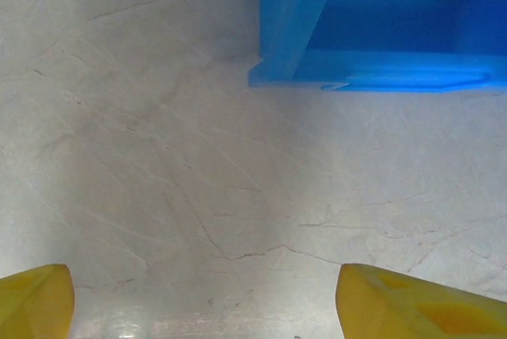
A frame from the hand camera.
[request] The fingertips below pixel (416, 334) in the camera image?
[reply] No.
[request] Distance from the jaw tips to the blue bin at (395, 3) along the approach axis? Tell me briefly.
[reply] About 17.5 cm, forward only.
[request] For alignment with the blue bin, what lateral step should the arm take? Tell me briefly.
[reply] It's 12.0 cm right.
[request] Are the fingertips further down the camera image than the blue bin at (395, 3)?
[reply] Yes.
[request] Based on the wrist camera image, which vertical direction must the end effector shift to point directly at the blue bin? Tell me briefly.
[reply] Shift up, then it points at the blue bin.
